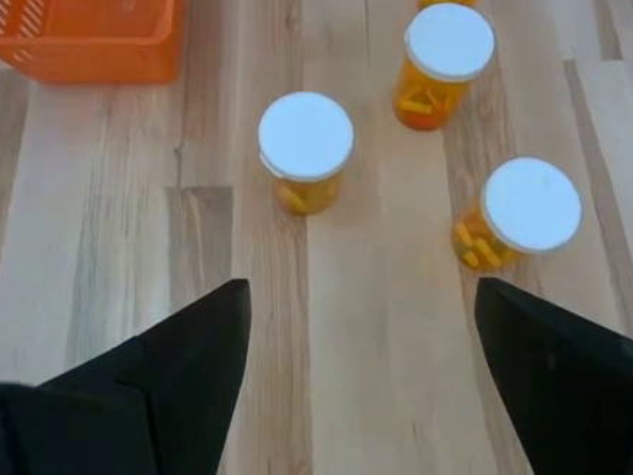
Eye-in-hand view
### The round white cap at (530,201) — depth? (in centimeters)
21.5 centimeters from the camera.

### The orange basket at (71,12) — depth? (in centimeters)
31.3 centimeters from the camera.

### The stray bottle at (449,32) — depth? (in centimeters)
24.3 centimeters from the camera.

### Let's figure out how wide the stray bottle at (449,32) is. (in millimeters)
About 39 millimeters.

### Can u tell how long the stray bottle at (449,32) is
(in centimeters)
Probably 7.3 centimeters.

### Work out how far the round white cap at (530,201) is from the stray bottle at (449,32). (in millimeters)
Approximately 97 millimeters.

